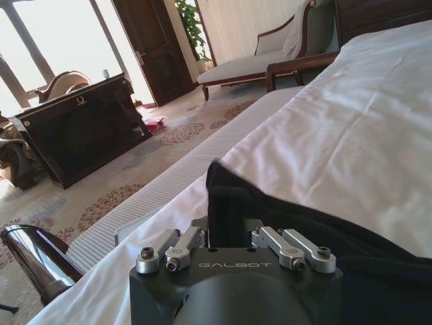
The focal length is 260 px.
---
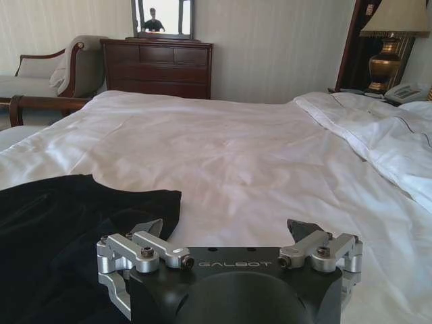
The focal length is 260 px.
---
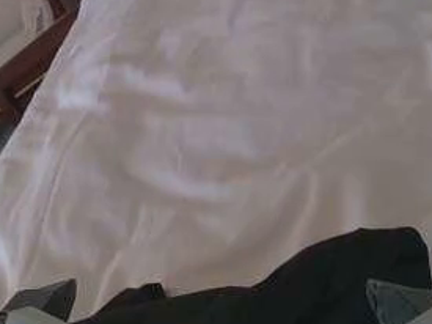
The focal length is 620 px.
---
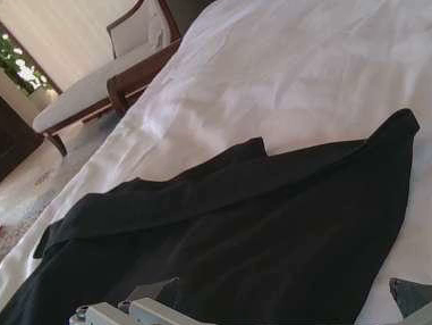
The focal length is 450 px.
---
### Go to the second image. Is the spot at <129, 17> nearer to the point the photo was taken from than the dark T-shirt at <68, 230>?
nope

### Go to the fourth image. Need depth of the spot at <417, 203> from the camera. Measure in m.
Approximately 0.31 m.

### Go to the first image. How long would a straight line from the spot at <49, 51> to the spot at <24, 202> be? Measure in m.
roughly 2.48 m

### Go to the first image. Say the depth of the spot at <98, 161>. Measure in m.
I'd estimate 2.96 m.

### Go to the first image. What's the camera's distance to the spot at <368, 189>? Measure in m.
Its depth is about 0.39 m.

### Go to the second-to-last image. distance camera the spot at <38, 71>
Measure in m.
It's about 1.85 m away.

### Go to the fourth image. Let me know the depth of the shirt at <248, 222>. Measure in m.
The depth is 0.38 m.

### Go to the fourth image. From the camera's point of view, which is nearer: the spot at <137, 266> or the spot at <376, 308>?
Pretty sure it's the spot at <376, 308>.

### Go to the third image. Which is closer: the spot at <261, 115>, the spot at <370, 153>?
The nearer one is the spot at <370, 153>.

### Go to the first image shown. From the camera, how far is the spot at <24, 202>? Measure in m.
The depth is 2.75 m.

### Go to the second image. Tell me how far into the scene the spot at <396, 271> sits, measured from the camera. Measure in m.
The depth is 0.41 m.

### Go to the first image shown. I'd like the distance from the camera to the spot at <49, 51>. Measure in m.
About 3.96 m.

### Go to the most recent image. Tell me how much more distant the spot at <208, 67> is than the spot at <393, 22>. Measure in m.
Roughly 0.34 m farther from the camera.

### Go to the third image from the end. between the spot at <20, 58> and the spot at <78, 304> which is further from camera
Farther: the spot at <20, 58>

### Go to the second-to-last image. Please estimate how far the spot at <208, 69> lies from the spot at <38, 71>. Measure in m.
roughly 1.34 m

